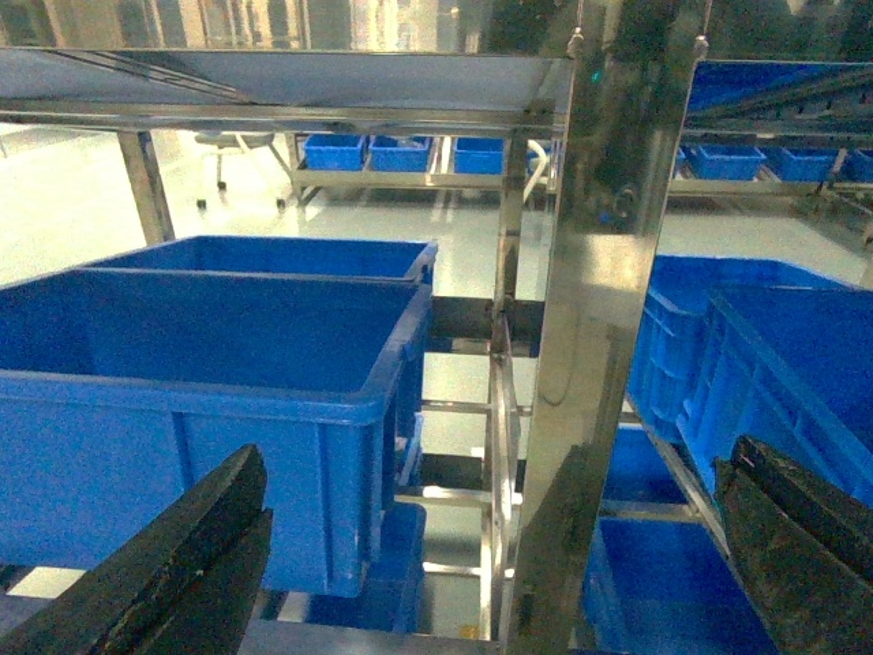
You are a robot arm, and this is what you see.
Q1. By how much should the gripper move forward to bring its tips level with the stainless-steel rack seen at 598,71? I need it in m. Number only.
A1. 0.116

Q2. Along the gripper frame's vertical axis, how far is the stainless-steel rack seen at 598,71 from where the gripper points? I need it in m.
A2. 0.056 up

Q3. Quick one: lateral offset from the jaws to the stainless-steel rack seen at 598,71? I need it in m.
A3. 0.039 to the right

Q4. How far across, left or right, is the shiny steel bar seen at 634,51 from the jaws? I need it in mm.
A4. 49 to the right

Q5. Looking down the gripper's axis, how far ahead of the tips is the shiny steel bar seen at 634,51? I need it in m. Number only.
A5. 0.116

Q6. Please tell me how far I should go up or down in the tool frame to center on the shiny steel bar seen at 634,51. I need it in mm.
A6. 62 up

